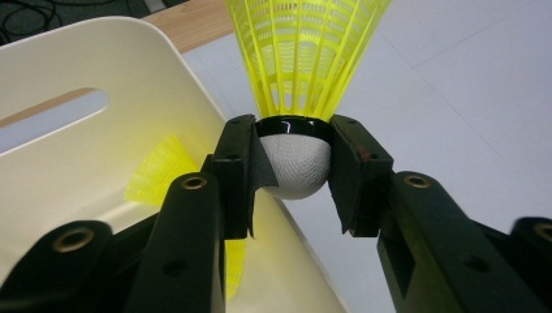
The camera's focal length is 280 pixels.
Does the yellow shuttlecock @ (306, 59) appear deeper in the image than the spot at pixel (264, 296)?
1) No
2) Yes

1) No

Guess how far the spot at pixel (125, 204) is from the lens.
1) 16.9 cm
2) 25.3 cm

2) 25.3 cm

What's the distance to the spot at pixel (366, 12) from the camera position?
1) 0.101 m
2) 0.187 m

1) 0.101 m

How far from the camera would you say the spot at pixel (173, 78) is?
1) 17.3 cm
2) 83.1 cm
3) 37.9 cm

1) 17.3 cm

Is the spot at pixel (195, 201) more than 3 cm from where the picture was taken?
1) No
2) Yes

2) Yes

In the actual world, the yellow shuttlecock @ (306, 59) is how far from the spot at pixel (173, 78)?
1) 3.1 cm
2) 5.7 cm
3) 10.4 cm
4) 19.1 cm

3) 10.4 cm

